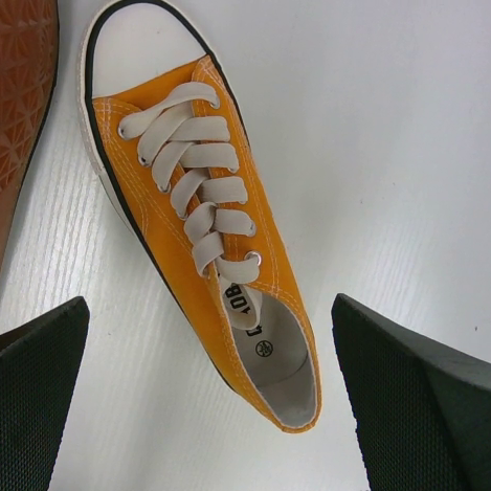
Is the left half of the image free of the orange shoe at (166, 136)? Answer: no
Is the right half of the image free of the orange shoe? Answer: yes
